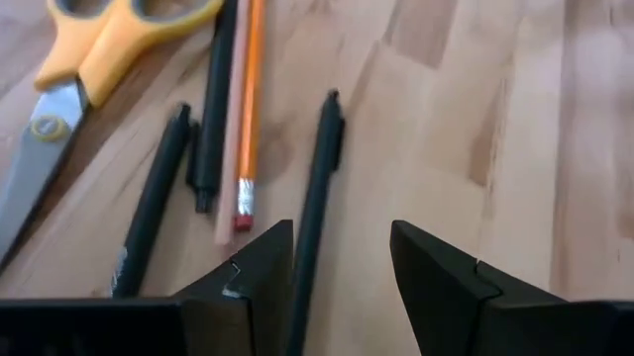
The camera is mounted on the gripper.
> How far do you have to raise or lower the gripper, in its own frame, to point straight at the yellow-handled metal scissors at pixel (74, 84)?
Up: 48 millimeters
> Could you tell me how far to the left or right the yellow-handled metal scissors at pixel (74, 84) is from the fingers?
Left: 114 millimeters
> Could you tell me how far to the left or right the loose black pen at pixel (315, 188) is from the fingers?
Left: 12 millimeters
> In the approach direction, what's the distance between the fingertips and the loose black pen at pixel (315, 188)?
42 millimeters
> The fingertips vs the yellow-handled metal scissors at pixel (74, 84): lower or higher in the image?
Lower
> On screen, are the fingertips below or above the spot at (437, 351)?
Above
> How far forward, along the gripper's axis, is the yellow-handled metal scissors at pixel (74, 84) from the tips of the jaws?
44 millimeters
